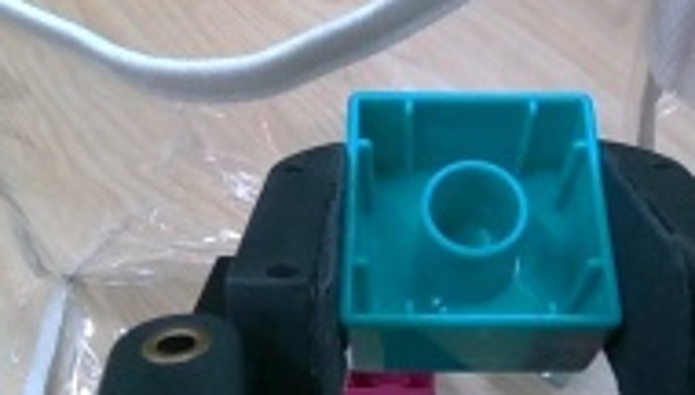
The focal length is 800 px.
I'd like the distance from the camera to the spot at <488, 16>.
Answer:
about 40.5 cm
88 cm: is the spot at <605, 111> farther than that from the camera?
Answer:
no
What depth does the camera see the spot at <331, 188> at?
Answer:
about 9.1 cm
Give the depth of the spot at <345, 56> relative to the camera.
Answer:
about 13.5 cm
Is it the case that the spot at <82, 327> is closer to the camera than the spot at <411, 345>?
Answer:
no
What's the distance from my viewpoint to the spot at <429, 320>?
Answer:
about 8.8 cm
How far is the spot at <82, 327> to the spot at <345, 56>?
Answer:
about 23.9 cm
